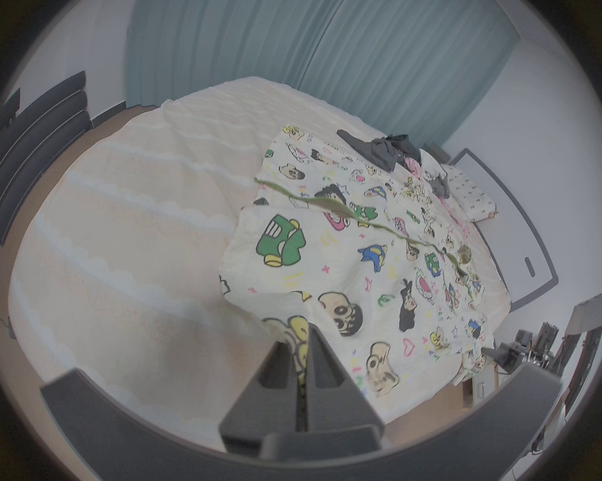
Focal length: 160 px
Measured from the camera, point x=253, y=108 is thirty-five centimetres away.
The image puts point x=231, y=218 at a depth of fifteen centimetres.
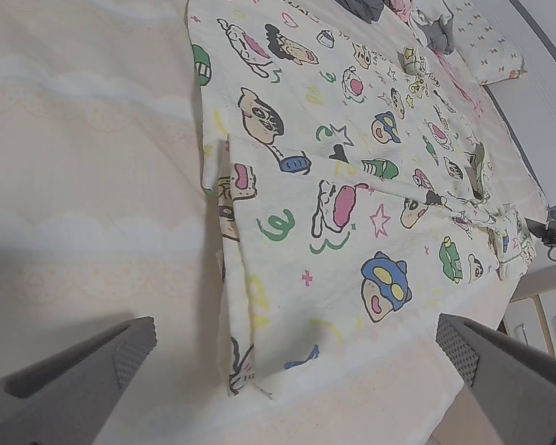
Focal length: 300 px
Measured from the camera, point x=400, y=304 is eighteen centimetres away.
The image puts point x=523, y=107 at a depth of one hundred eighteen centimetres.
